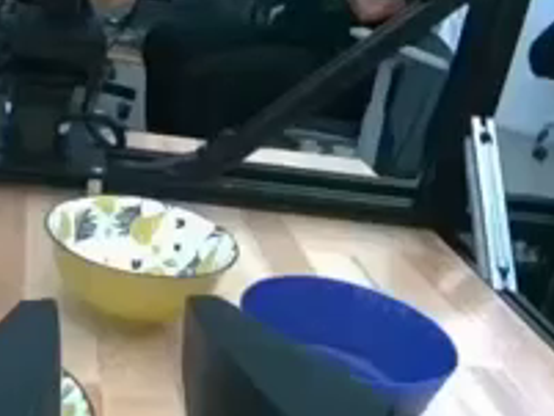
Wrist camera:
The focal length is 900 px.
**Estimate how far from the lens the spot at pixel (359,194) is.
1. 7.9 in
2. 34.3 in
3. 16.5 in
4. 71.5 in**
2

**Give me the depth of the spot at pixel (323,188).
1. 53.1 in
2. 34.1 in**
2

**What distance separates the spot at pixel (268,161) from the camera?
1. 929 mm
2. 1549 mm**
1

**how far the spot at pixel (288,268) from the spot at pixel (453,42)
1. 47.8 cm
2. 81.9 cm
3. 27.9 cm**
3

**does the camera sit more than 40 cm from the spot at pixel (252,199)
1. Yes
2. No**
1

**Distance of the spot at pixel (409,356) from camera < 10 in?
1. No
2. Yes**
1

